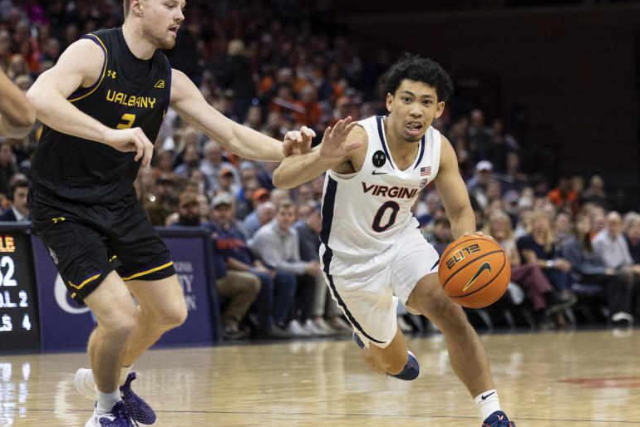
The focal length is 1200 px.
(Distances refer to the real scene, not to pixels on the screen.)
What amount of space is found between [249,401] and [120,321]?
7.28 ft

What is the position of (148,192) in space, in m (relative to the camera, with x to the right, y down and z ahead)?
(-1.82, -0.23, 12.82)

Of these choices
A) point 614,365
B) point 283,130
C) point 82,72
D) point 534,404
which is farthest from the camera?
point 283,130

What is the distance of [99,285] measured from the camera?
5243 millimetres

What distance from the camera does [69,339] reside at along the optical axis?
37.6 feet

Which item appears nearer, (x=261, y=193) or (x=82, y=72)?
(x=82, y=72)

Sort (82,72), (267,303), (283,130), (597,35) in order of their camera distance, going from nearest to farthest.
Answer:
(82,72), (267,303), (283,130), (597,35)

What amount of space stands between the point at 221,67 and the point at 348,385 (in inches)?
454

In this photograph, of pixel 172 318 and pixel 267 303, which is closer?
pixel 172 318

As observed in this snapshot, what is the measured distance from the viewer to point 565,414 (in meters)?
6.60

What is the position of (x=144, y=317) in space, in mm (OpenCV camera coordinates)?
(-813, 482, 5576)

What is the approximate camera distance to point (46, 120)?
4982 millimetres

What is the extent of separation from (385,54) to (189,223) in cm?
1399

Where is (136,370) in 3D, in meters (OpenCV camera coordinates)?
(-1.44, 1.23, 9.47)

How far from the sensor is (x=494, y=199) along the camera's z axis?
685 inches

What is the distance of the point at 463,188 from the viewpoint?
231 inches

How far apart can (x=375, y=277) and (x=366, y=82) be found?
18205 millimetres

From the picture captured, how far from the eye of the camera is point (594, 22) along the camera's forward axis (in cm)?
2676

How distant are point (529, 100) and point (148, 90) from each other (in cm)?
2297

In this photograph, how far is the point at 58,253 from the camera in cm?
533

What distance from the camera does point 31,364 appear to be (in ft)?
31.7

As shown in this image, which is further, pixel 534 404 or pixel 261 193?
pixel 261 193

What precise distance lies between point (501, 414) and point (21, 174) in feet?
26.7
